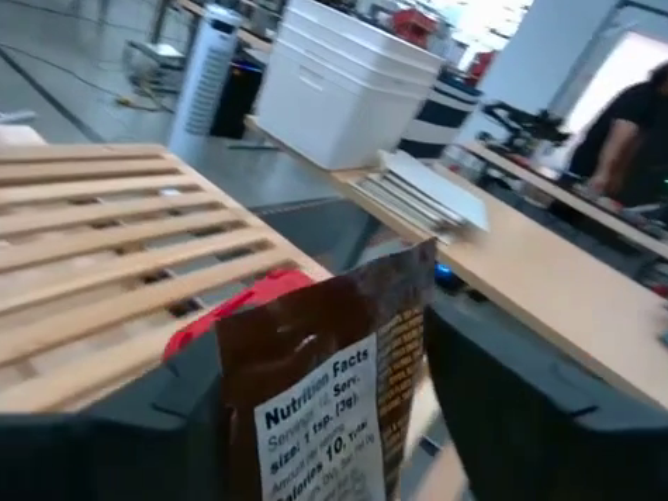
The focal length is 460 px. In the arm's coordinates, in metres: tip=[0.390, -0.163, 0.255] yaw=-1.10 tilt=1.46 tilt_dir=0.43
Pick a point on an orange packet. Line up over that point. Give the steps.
Orange packet: pixel (328, 396)
Going straight down, the gripper lands at: (344, 327)
Error right in the image ≈ -0.001 m
Error up in the image ≈ -0.015 m
Image right, in the arm's axes = (cos(yaw), sin(yaw)) = (cos(-1.10), sin(-1.10)) = (0.454, -0.891)
Image up, in the arm's axes = (-sin(yaw), cos(yaw)) = (0.891, 0.454)
Move = error right × image right + error up × image up = -0.001 × (0.454, -0.891) + (-0.015) × (0.891, 0.454) = (-0.014, -0.006) m
Goal = tip + move = (0.390, -0.163) + (-0.014, -0.006) = (0.376, -0.169) m
Length of the move = √((-0.014)² + (-0.006)²) = 0.015 m
Lined up already (within 0.02 m)? 0.015 < 0.02, so yes
